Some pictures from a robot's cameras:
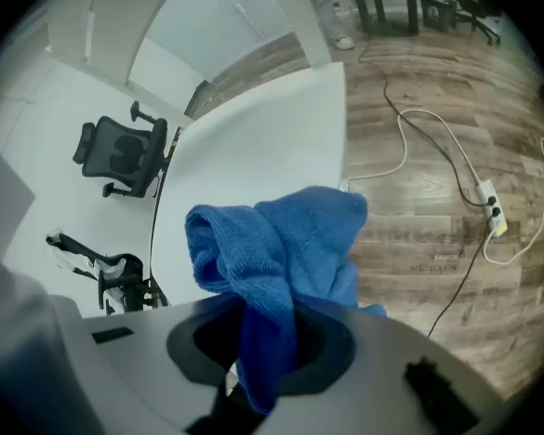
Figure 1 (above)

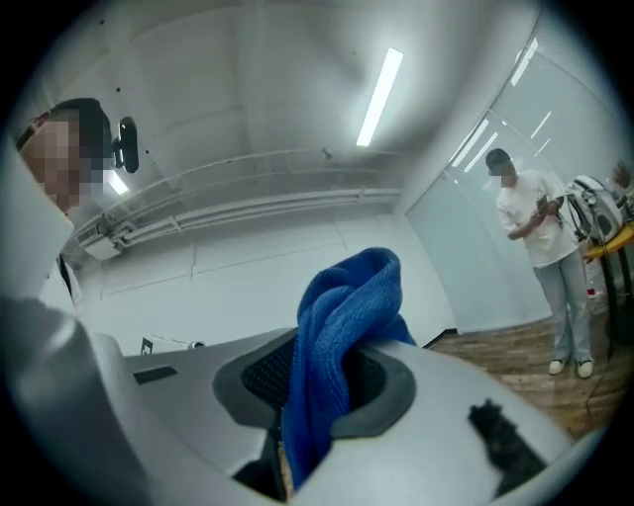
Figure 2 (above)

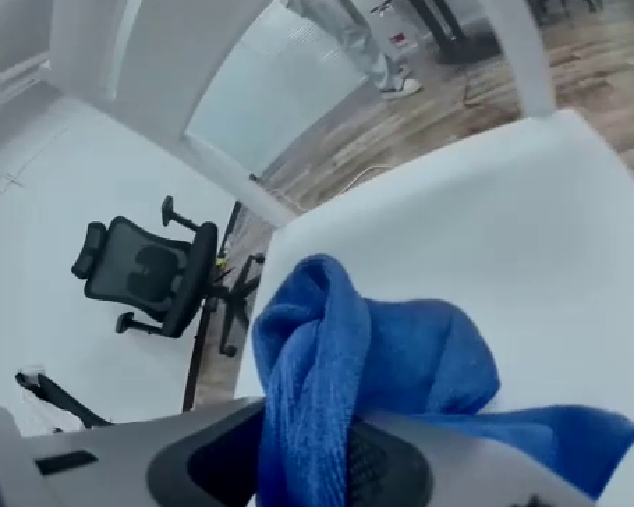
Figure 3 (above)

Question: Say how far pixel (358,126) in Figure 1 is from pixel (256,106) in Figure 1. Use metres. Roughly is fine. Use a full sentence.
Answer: From pixel (358,126) in Figure 1 to pixel (256,106) in Figure 1 it is 0.55 meters.

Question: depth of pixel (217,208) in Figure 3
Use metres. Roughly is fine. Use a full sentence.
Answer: From the lens, pixel (217,208) in Figure 3 is about 2.17 meters away.

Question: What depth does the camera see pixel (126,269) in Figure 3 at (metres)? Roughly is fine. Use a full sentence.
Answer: In camera coordinates, pixel (126,269) in Figure 3 has a depth of 0.93 meters.

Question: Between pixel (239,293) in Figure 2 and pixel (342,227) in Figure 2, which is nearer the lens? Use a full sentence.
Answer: Between pixel (342,227) in Figure 2 and pixel (239,293) in Figure 2, the one closer to the camera is pixel (239,293) in Figure 2.

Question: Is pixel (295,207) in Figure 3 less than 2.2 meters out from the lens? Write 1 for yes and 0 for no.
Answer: 1

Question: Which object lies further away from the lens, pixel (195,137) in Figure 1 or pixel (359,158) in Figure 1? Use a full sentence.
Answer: When pixel (195,137) in Figure 1 and pixel (359,158) in Figure 1 are compared by camera distance, the farther is pixel (359,158) in Figure 1.

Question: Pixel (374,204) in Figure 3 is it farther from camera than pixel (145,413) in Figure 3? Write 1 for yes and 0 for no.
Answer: 0

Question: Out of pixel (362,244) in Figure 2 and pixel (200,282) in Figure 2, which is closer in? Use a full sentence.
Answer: For pixel (362,244) in Figure 2 versus pixel (200,282) in Figure 2, closer to the camera is pixel (200,282) in Figure 2.

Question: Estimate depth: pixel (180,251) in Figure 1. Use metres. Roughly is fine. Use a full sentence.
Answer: The image puts pixel (180,251) in Figure 1 at a depth of 0.21 meters.

